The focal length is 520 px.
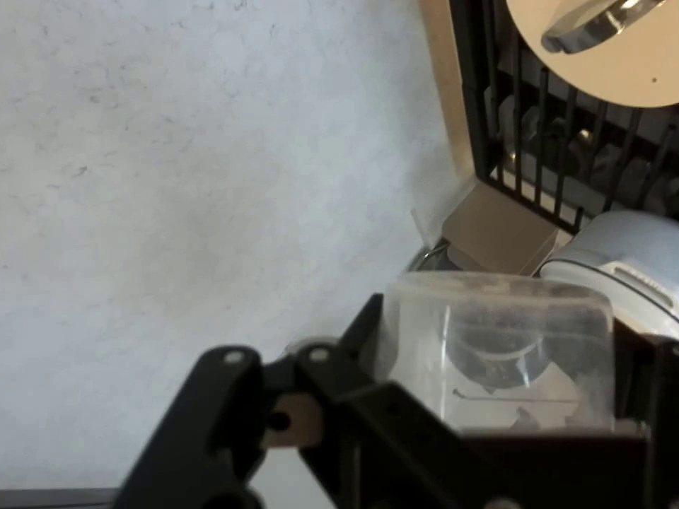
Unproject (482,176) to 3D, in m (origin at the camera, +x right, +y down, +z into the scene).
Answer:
(0.251, -0.137, 0.895)

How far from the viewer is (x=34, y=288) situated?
522mm

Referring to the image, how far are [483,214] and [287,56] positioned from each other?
1.734ft

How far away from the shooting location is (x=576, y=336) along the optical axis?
128mm

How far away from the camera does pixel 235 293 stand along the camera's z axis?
0.74 meters

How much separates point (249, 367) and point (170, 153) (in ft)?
1.52

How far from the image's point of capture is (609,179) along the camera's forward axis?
2.068ft

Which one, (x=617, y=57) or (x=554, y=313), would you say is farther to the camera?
(x=617, y=57)

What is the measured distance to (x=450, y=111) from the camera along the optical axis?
84.9 centimetres

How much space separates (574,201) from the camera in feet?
2.42

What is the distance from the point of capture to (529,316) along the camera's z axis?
12.9cm

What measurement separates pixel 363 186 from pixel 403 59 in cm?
19.9

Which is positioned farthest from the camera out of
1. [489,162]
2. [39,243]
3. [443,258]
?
[443,258]

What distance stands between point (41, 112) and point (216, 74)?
0.16 meters

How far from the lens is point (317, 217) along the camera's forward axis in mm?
768

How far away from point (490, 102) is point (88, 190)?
510 millimetres

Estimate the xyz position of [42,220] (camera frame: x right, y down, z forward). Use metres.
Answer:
(-0.266, -0.030, 0.485)

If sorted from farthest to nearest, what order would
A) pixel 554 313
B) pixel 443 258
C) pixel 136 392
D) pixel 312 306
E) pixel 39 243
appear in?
pixel 443 258
pixel 312 306
pixel 136 392
pixel 39 243
pixel 554 313

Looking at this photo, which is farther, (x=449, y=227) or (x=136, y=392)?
(x=449, y=227)

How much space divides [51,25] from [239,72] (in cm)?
17.3

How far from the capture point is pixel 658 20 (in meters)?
0.39

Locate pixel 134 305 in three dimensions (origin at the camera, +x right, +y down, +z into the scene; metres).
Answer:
(-0.239, 0.060, 0.623)

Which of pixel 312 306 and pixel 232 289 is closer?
pixel 232 289
